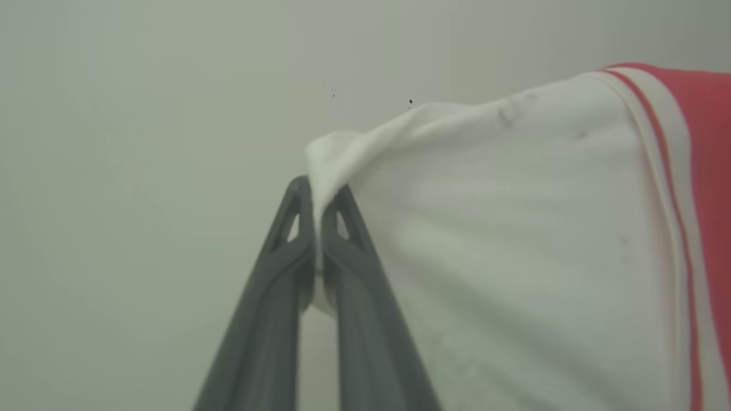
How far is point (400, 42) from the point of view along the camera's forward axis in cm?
33.2

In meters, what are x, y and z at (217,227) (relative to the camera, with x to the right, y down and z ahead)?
(-0.114, 0.017, 0.310)

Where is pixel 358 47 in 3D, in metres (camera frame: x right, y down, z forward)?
(-0.005, -0.130, 0.323)

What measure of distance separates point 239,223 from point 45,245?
144 millimetres

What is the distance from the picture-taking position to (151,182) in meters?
0.293

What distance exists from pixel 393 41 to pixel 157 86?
19.1 cm

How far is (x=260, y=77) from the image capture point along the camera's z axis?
1.002ft

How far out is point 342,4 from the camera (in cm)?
31.8

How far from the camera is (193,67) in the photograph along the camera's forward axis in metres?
0.293

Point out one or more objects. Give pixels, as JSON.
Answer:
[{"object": "plain pale wall", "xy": [54, 81]}]

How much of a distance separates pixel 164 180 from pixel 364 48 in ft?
0.622

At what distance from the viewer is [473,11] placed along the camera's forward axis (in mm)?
345

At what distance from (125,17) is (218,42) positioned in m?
0.071

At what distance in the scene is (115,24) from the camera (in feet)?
0.907

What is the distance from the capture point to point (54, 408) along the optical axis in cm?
42.3
